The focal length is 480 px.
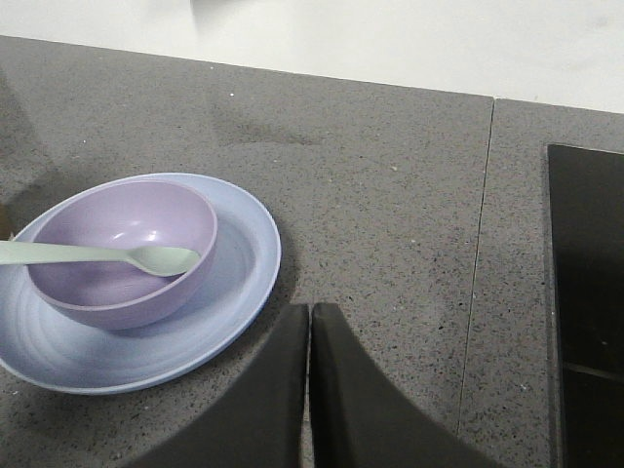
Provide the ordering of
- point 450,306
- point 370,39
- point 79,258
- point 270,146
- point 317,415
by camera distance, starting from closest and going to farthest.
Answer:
1. point 317,415
2. point 79,258
3. point 450,306
4. point 270,146
5. point 370,39

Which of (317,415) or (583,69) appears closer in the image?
(317,415)

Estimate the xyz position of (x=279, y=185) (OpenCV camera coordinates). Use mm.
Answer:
(-34, -33, 496)

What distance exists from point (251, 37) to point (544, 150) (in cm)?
41.0

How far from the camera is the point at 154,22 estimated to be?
2.343 feet

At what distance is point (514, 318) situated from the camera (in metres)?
0.362

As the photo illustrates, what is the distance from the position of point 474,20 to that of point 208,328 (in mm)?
467

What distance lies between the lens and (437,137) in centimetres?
55.8

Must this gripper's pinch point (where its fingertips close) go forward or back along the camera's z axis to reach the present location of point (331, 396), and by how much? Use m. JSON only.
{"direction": "back", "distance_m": 0.041}

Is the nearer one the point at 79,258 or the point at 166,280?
the point at 79,258

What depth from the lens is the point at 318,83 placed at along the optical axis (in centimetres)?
67.5

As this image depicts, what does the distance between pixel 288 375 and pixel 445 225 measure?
0.380 meters

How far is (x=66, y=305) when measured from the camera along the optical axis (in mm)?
304

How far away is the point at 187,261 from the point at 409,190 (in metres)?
0.227

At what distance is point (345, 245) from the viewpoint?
42.7 centimetres

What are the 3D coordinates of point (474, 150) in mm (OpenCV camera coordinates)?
(178, -74, 537)

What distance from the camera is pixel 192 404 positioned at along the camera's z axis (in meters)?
0.316

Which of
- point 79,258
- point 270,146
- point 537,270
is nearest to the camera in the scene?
point 79,258

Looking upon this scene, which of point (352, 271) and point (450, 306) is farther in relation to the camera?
point (352, 271)

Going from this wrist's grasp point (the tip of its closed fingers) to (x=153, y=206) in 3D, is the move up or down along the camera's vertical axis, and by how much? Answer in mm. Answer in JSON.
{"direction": "up", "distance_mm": 40}

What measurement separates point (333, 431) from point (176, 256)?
0.339 m

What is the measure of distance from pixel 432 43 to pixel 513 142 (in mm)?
166

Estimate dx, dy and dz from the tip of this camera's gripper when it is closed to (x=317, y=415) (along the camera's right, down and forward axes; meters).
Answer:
(0.001, 0.010, -0.021)

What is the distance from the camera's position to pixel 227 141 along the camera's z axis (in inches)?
22.28

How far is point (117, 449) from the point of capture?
297 mm

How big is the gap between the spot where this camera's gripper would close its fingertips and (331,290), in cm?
26.9

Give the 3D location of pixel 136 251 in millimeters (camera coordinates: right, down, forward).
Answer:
(-135, 26, 373)
